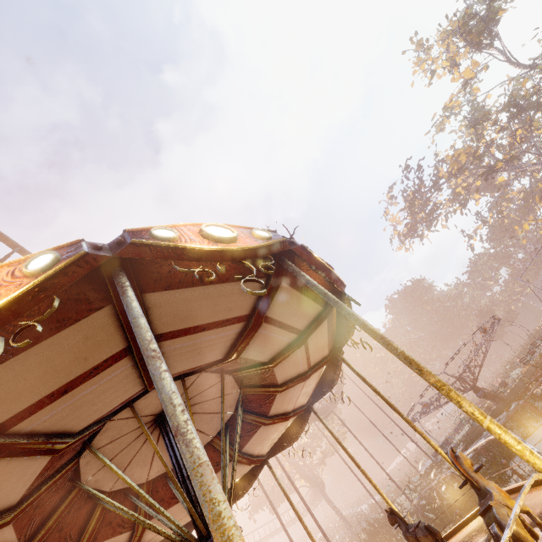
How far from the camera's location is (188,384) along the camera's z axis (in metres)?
4.54

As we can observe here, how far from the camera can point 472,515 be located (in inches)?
181

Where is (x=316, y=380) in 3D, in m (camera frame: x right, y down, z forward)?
(1.09, 2.64, 6.52)

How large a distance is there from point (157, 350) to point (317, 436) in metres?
38.4

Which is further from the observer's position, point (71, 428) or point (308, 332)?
point (308, 332)

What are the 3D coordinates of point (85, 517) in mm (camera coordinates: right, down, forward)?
(-2955, 3943, 4328)

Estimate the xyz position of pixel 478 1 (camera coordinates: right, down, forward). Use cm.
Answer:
(2977, -3879, 3897)

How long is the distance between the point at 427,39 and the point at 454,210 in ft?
90.9

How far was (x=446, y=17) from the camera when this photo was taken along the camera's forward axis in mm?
39875

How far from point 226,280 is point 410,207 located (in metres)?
44.4

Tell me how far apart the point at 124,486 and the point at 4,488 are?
8.44 feet

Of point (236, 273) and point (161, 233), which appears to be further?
point (236, 273)

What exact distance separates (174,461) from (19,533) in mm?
1844

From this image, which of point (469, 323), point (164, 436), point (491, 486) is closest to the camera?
point (491, 486)

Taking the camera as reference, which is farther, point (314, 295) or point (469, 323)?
point (469, 323)

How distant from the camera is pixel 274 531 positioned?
4241cm

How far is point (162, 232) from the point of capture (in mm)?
2488

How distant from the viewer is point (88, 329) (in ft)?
8.04

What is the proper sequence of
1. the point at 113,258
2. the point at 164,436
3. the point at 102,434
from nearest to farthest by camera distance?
1. the point at 113,258
2. the point at 102,434
3. the point at 164,436

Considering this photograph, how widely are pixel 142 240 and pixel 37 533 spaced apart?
14.5 feet

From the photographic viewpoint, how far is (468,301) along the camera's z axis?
216ft

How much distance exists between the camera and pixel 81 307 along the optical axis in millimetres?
2354

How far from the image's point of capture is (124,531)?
4852mm
